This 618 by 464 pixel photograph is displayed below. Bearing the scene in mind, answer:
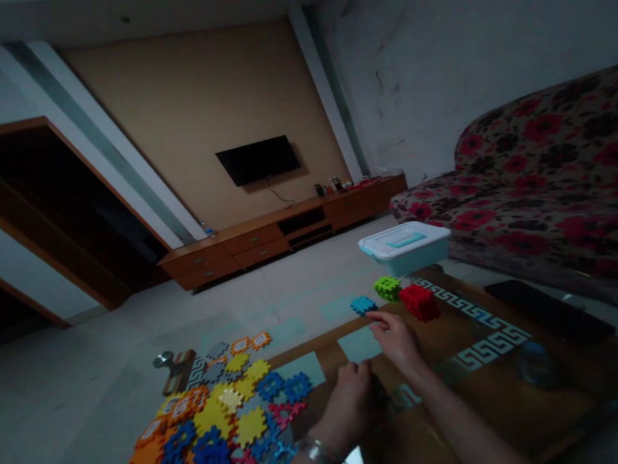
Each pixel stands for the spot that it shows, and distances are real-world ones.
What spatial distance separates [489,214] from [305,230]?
1413mm

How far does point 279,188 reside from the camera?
220.5 centimetres

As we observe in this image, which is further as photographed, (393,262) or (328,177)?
(328,177)

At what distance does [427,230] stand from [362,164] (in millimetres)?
2165

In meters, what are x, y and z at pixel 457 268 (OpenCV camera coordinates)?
(0.824, 0.268, 1.144)

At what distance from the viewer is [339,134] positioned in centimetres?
222.4

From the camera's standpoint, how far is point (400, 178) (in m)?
2.283

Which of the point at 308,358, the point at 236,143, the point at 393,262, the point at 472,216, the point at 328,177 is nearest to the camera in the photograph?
the point at 308,358

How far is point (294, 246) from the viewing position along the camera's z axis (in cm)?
210.3

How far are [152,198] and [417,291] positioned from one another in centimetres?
221.9

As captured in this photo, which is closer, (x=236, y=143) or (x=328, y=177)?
(x=236, y=143)

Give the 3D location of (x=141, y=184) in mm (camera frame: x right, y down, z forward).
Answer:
(-1465, -551, 1760)

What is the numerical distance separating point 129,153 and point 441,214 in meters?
2.345

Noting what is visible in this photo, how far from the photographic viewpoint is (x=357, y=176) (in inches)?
99.96

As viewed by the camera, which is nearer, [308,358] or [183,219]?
[308,358]

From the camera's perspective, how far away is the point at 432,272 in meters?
0.738

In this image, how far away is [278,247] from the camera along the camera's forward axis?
201.1cm

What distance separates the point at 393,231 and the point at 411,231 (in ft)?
0.212

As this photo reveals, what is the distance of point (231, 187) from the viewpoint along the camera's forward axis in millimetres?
2017

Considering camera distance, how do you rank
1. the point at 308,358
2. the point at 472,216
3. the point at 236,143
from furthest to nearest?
the point at 236,143, the point at 472,216, the point at 308,358

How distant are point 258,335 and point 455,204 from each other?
123.0 cm

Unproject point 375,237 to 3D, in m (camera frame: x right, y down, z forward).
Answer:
(0.235, 0.026, 0.724)

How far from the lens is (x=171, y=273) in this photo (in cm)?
177.1
